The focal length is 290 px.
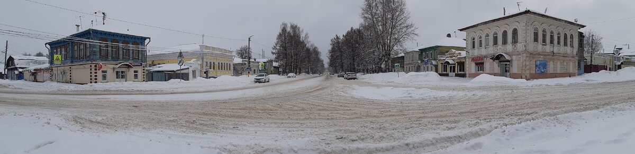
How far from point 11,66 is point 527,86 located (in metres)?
77.0

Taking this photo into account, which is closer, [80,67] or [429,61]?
[80,67]

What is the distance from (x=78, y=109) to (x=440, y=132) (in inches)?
428

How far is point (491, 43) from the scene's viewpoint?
105 ft

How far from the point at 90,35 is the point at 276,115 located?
3185 cm

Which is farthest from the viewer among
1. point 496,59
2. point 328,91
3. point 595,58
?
point 595,58

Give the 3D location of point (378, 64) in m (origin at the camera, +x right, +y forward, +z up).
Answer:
(10.52, 51.09, 2.16)

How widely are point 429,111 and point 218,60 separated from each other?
49.2 metres

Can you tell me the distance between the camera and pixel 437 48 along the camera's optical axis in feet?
174

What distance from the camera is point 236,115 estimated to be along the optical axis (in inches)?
339

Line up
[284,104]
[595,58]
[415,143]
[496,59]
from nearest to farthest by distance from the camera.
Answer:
[415,143], [284,104], [496,59], [595,58]

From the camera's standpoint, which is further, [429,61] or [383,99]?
[429,61]

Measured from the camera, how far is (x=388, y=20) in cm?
4328

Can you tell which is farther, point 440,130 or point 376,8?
point 376,8

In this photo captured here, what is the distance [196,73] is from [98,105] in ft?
98.9

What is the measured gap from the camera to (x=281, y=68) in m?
70.6

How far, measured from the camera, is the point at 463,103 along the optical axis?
11031 mm

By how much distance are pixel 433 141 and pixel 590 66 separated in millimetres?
49586

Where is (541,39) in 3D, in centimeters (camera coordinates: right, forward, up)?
(2261, 2975, 383)

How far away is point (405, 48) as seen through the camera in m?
44.2

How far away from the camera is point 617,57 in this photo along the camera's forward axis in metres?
28.9

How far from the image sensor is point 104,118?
738 centimetres

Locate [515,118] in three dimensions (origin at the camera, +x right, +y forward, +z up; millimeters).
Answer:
(4944, 7359, -1026)
